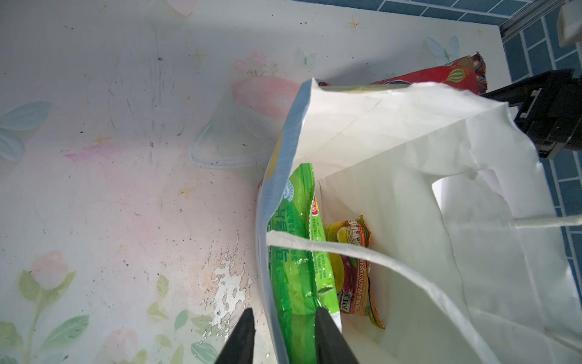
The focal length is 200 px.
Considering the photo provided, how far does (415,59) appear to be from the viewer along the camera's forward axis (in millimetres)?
467

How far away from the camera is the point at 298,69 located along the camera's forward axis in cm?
38.9

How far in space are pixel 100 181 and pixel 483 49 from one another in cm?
88.5

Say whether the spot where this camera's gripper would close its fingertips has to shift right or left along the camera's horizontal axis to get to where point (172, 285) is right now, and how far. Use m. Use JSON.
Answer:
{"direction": "left", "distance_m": 0.166}

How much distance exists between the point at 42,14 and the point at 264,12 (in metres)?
0.333

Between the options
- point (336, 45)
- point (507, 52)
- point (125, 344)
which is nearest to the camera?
point (125, 344)

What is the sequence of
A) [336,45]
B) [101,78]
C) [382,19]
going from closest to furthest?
[101,78], [336,45], [382,19]

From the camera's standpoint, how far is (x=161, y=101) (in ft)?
1.063

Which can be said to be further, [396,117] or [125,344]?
[125,344]

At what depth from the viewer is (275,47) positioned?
382 millimetres

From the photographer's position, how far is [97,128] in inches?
11.78

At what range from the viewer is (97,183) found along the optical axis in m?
0.292

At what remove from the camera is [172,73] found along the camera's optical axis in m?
0.332

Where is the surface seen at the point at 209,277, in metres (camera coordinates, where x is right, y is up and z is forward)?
(-0.115, -0.119, 0.315)

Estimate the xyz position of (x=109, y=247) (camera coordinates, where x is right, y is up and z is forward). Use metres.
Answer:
(-0.247, -0.068, 0.288)

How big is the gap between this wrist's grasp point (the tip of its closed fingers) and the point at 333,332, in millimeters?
27

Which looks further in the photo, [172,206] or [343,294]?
[172,206]

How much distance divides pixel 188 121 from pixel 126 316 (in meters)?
0.283

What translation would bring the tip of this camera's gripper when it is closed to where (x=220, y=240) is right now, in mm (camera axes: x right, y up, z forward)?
(-101, -18, 229)

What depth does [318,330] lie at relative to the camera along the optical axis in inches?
3.33

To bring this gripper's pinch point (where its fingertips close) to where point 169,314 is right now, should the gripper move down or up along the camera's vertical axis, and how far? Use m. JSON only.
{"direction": "down", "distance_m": 0.112}

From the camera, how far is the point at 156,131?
31.8cm

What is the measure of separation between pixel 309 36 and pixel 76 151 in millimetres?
432

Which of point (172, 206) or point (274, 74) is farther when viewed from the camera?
point (274, 74)

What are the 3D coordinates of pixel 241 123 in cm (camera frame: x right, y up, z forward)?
(-7.4, 11.6, 35.1)

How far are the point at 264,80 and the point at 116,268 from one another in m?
0.363

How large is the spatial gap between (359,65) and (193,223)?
43.1cm
